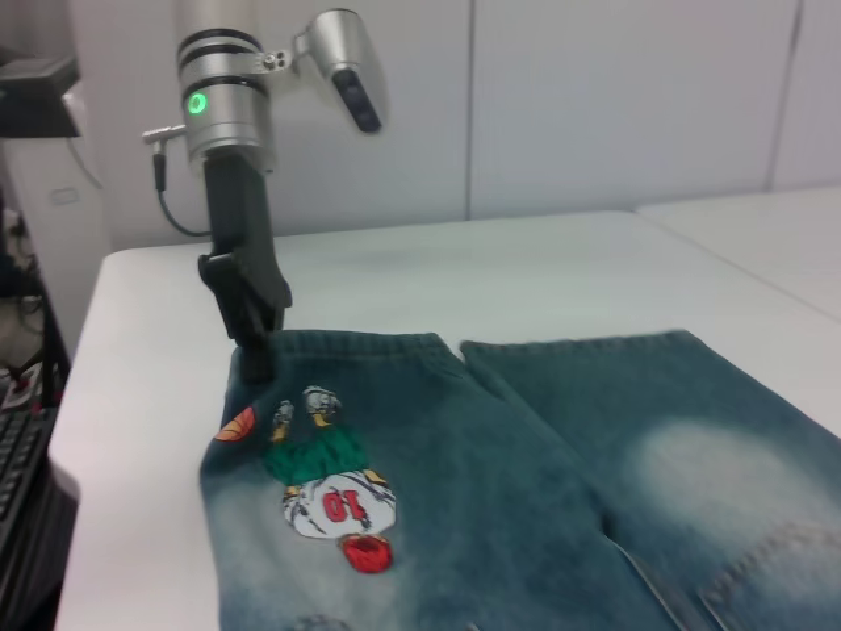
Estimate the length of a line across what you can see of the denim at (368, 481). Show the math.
Real size ≈ 21.5 cm
Opposite edges: (200, 481), (586, 481)
Apparent size = 586 − 200 = 386 px
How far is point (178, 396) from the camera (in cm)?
55.1
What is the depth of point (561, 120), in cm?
87.4
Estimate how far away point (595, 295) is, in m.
0.689
